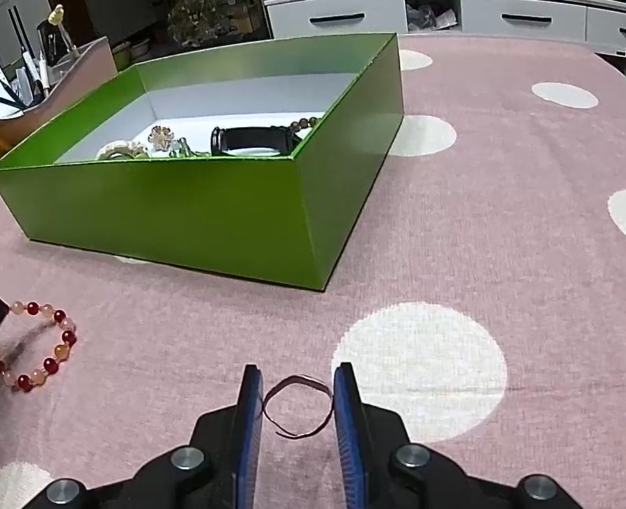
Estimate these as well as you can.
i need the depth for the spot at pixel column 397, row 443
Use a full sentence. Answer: The image puts the spot at pixel column 397, row 443 at a depth of 8.4 cm.
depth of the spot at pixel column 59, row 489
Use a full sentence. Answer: The distance from the camera to the spot at pixel column 59, row 489 is 6.0 cm.
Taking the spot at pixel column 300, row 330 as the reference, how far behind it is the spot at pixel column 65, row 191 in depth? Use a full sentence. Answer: The distance from the camera to the spot at pixel column 65, row 191 minus the distance to the spot at pixel column 300, row 330 comes out to 3.8 cm.
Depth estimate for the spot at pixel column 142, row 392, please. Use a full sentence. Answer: From the look of it, the spot at pixel column 142, row 392 is 17.6 cm from the camera.
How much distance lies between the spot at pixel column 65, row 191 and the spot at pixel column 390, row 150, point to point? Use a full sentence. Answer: The actual distance between the spot at pixel column 65, row 191 and the spot at pixel column 390, row 150 is close to 22.4 cm.
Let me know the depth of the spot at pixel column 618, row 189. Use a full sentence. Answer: The estimated depth of the spot at pixel column 618, row 189 from the camera is 22.7 cm.
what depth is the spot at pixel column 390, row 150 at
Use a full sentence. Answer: Measured from the camera, the spot at pixel column 390, row 150 is 29.7 cm away.
